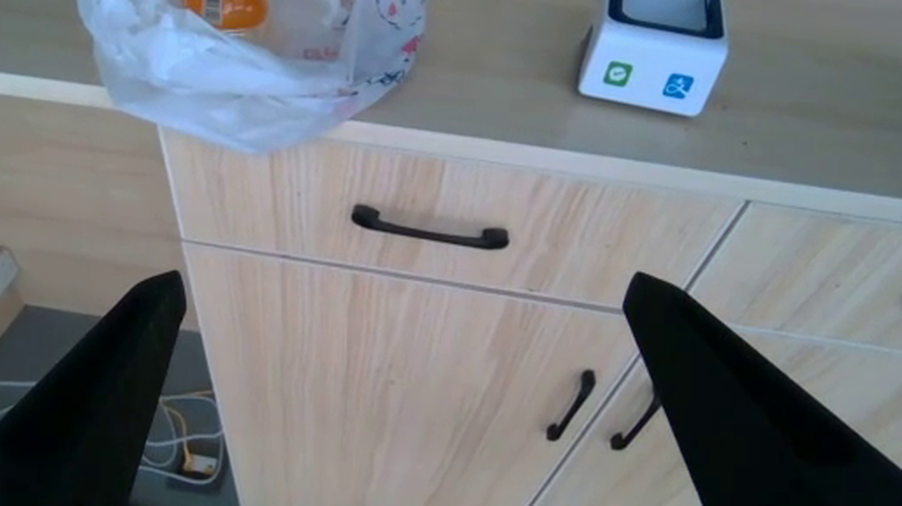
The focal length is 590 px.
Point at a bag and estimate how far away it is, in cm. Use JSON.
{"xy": [255, 93], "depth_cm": 35.7}
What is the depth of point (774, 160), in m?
0.418
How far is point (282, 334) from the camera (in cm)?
60.9
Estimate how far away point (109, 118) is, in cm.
98.7
